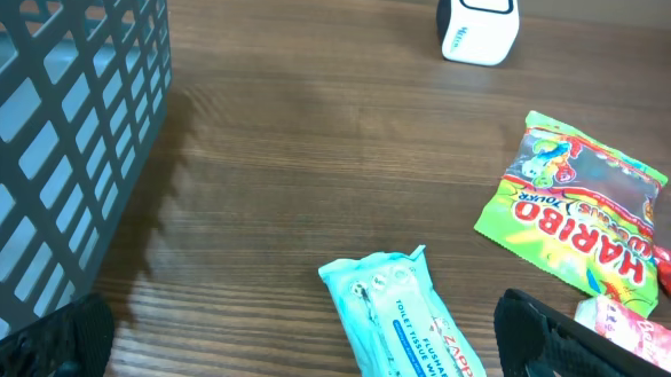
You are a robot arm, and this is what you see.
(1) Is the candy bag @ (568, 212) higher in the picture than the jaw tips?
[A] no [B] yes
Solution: B
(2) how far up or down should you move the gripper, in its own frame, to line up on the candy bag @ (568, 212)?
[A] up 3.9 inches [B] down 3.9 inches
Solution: B
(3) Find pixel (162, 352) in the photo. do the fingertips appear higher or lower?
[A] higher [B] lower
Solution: A
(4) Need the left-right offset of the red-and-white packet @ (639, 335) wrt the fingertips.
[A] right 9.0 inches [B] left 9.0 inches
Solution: A
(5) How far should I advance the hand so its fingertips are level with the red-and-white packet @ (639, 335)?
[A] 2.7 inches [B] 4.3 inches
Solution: B
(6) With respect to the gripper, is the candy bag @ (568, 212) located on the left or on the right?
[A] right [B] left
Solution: A
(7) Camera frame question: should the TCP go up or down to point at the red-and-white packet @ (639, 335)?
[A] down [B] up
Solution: A
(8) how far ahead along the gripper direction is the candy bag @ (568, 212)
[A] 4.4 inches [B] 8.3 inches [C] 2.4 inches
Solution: B
